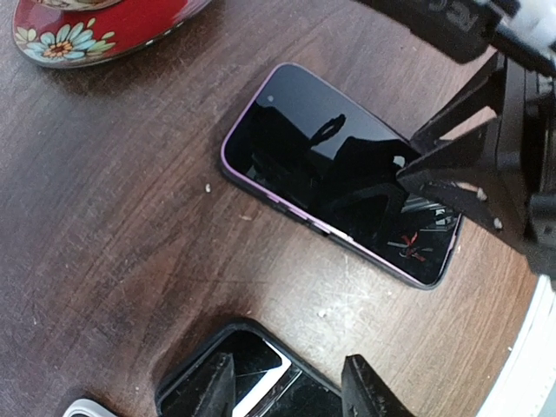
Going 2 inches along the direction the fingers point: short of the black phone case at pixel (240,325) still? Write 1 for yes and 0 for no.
0
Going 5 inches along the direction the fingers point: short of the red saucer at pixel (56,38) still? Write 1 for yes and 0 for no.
0
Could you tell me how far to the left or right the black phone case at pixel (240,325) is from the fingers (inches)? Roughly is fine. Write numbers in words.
Left one inch
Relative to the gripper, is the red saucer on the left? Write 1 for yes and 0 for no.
1
